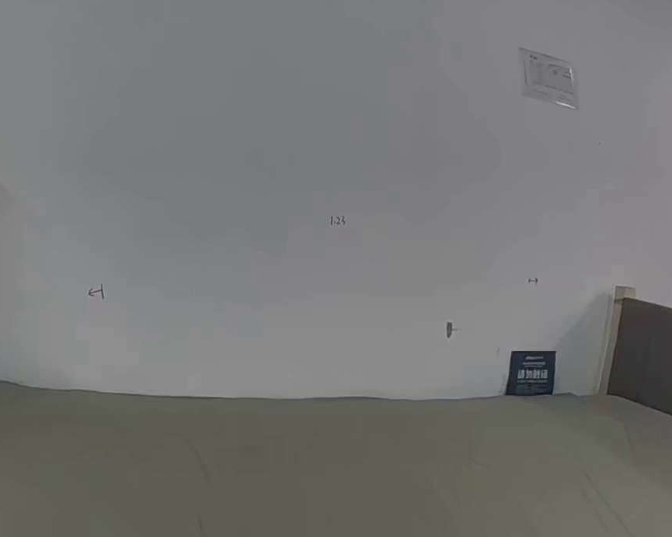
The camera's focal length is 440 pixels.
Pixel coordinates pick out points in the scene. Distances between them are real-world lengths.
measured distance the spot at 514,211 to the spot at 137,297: 108.9cm
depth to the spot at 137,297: 108.2cm
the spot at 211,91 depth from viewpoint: 108.8cm
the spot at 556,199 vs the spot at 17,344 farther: the spot at 556,199
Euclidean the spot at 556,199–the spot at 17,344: 166.1cm
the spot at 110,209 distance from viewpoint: 105.8cm
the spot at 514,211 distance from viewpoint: 124.7cm
